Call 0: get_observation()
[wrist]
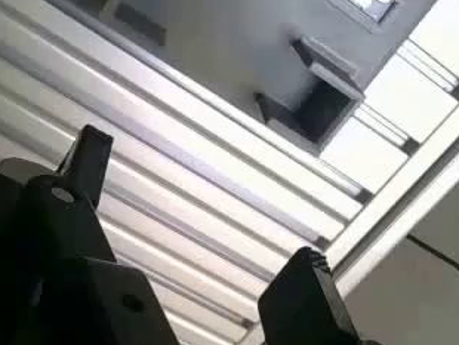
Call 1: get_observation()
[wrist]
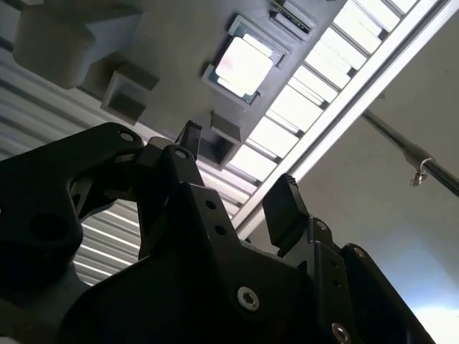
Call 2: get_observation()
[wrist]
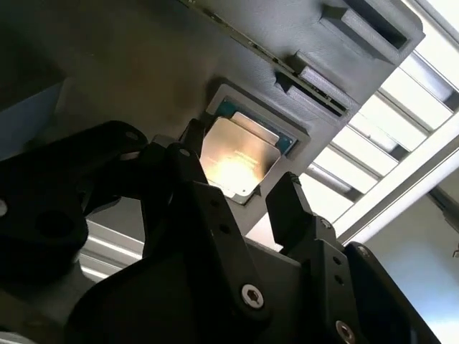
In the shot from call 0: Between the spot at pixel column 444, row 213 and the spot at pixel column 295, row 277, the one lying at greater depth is the spot at pixel column 444, row 213.
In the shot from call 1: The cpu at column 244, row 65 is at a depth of 10.0 in.
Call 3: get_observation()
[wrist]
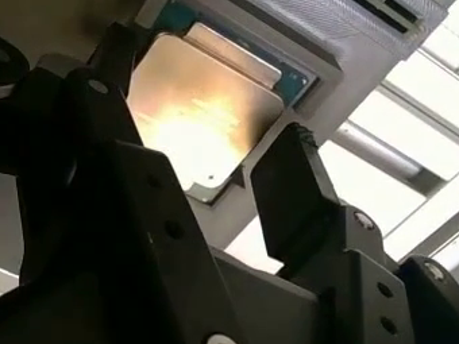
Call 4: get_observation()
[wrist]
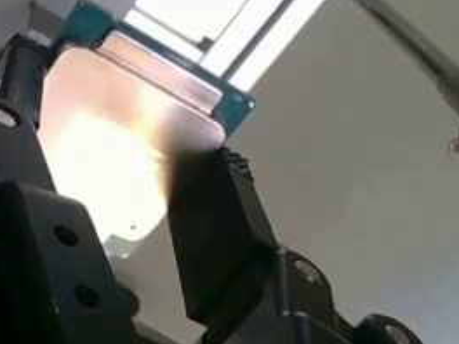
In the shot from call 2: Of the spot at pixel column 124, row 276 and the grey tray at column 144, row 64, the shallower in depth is the spot at pixel column 124, row 276.
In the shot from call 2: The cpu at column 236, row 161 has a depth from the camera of 6.3 in.
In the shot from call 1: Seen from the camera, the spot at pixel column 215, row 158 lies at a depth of 11.5 in.
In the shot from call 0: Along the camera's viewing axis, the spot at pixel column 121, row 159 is 13.5 in out.
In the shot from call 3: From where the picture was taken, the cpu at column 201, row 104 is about 5.8 in away.
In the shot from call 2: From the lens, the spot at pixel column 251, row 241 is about 3.5 in away.
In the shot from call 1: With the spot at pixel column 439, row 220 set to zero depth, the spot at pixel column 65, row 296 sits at -58.3 in.
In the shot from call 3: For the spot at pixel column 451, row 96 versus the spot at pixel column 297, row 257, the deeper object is the spot at pixel column 451, row 96.
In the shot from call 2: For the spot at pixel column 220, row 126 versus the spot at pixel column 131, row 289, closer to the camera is the spot at pixel column 131, row 289.
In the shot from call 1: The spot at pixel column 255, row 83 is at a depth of 10.3 in.
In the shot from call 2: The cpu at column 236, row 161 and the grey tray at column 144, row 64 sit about 2.8 in from each other.
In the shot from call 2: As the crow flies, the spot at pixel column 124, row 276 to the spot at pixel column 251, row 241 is 1.5 in.
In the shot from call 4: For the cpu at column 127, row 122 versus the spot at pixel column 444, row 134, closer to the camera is the cpu at column 127, row 122.
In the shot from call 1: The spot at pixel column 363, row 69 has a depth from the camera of 11.0 in.
